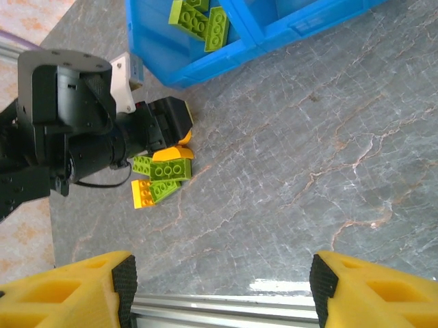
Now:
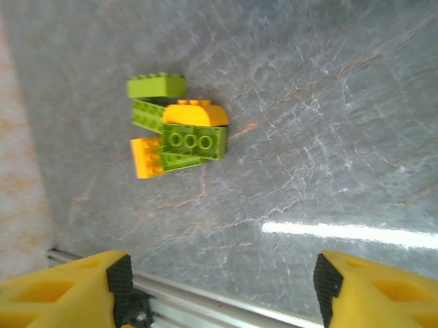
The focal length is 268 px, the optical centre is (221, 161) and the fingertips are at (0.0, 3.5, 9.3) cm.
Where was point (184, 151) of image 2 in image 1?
[164, 177]
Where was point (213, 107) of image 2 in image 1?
[183, 148]
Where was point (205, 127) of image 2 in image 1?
[176, 158]
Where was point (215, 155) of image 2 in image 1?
[184, 175]
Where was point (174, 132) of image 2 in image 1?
[158, 167]
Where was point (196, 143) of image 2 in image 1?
[171, 171]
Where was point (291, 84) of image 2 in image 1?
[228, 140]
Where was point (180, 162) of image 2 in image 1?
[164, 192]
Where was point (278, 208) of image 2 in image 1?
[226, 219]
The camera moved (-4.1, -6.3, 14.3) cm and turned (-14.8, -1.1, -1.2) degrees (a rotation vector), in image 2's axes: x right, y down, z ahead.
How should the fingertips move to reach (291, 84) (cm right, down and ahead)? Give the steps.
Match in image 1: (228, 140)
Lens distortion: small
Without the rotation = (228, 140) rotated by (14.8, 1.1, 1.2) degrees = (235, 67)
Shift in x = 235 − 291 = -56 px
Pixels from centre = 235 − 221 = 14 px
Depth = (focal length × move right − pixels from centre × move ahead) / shift = (268 × (-4.1) − 14 × 14.3) / (-56) = (-1098.8 − 200.2) / (-56) = -1299 / (-56) = 23.2 cm
Right of the camera = (x − centre x) × depth / focal length = (291 − 221) × 23.2 / 268 = 6.1 cm
Down from the camera = (y − centre y) × depth / focal length = (84 − 161) × 23.2 / 268 = -6.7 cm
From the fingertips = (right, down, depth) − fingertips = (6.1, -6.7, 23.2) − (0.0, 3.5, 9.3) = (6.1, -10.2, 13.9) cm
Is that point where the fingertips would close? no
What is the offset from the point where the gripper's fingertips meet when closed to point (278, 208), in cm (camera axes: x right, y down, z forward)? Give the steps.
Match in image 1: (226, 219)
Lens distortion: small
Without the rotation = (226, 219) rotated by (14.8, 1.1, 1.2) degrees = (231, 149)
Shift in y = 149 − 208 = -59 px
Pixels from centre = 149 − 161 = -12 px
Depth = (focal length × move down − pixels from centre × move ahead) / shift = (268 × (-6.3) − (-12) × 14.3) / (-59) = (-1688.4 − (-171.6)) / (-59) = -1516.8 / (-59) = 25.7 cm
Right of the camera = (x − centre x) × depth / focal length = (278 − 221) × 25.7 / 268 = 5.5 cm
Down from the camera = (y − centre y) × depth / focal length = (208 − 161) × 25.7 / 268 = 4.5 cm
From the fingertips = (right, down, depth) − fingertips = (5.5, 4.5, 25.7) − (0.0, 3.5, 9.3) = (5.5, 1.0, 16.4) cm
Is that point where the fingertips would close? no
